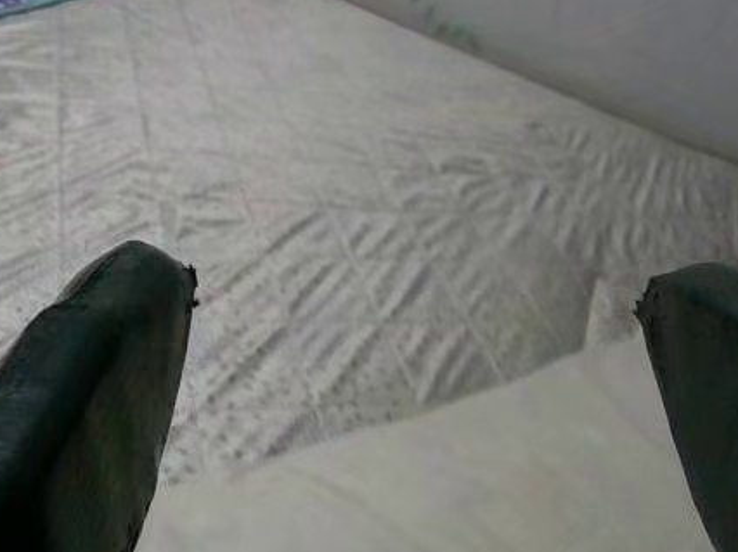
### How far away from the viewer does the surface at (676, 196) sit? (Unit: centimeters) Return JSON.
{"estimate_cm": 103.6}

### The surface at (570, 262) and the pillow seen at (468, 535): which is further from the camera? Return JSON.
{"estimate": "surface at (570, 262)"}

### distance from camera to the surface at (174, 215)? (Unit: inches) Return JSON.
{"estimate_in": 27.9}

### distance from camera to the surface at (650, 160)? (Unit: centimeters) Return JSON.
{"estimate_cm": 111.2}

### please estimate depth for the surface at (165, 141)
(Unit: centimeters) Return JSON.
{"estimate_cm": 81.2}

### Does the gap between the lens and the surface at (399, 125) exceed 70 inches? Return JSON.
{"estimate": false}

